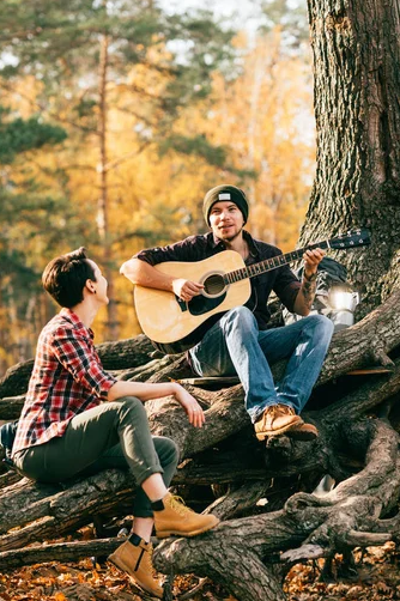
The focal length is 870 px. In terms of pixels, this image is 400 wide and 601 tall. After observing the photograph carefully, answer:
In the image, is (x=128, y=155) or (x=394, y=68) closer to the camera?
(x=394, y=68)

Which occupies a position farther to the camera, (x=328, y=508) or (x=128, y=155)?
(x=128, y=155)

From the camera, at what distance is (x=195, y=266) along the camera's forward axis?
221 inches

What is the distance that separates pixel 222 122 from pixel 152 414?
81.1 ft

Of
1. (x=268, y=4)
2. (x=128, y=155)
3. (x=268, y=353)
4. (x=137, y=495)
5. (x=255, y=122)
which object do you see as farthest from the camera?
(x=268, y=4)

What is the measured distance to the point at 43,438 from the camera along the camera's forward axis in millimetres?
4311

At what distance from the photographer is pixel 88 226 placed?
71.9 ft

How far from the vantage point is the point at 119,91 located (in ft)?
75.0

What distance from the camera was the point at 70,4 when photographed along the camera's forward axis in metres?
21.6

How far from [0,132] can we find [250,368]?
14.7 m

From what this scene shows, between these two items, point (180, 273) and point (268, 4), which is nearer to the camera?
point (180, 273)

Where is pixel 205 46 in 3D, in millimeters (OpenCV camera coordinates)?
(165, -7789, 26417)

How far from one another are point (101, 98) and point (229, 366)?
61.6 ft

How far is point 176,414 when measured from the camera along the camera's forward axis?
4.86m

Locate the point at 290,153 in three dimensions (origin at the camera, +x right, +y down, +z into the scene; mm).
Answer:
(2878, -4670, 27533)

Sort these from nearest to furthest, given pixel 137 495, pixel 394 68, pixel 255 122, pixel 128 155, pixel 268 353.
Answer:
pixel 137 495 → pixel 268 353 → pixel 394 68 → pixel 128 155 → pixel 255 122

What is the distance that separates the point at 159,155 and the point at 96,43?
3.25m

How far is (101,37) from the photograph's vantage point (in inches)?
913

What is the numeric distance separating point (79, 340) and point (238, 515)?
1578 millimetres

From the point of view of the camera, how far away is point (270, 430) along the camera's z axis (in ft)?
15.0

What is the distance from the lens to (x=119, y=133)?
25197 mm

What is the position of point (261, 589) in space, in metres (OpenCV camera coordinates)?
(0.30, 1.40, 4.20)

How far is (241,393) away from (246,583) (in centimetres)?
122
